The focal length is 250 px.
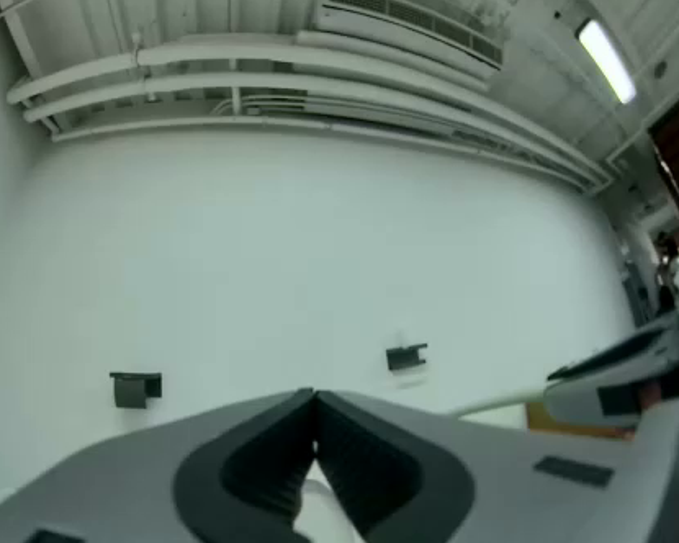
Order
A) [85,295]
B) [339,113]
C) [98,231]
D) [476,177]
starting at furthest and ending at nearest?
[476,177]
[339,113]
[98,231]
[85,295]

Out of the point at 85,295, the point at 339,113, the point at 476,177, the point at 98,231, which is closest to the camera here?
the point at 85,295

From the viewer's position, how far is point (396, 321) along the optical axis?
3.861ft

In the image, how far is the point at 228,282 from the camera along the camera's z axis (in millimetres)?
1000

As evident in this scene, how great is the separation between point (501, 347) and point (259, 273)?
4.690 ft

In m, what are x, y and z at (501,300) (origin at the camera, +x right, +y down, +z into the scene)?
(1.048, 0.176, 1.462)

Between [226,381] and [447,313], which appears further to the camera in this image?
[447,313]

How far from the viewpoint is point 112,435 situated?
60.5 centimetres

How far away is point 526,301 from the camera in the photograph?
1.54m

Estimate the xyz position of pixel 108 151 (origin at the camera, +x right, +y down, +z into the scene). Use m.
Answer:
(-1.380, -0.763, 1.042)

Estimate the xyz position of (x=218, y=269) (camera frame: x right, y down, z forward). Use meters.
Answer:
(-0.535, -0.014, 1.008)

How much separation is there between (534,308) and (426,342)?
1.05 meters

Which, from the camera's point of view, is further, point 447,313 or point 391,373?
point 447,313

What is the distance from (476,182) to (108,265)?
8.250 ft

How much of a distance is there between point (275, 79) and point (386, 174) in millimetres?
880

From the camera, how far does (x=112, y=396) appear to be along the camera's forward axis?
66.5 centimetres

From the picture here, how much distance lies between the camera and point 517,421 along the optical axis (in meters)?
1.17

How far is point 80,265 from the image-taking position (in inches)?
31.13

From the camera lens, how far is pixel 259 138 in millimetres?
1379

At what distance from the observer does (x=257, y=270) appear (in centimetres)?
106.2

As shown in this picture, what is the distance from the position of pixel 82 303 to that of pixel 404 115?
223.9 centimetres

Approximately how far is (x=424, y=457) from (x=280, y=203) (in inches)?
50.78

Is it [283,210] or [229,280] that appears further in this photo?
[283,210]
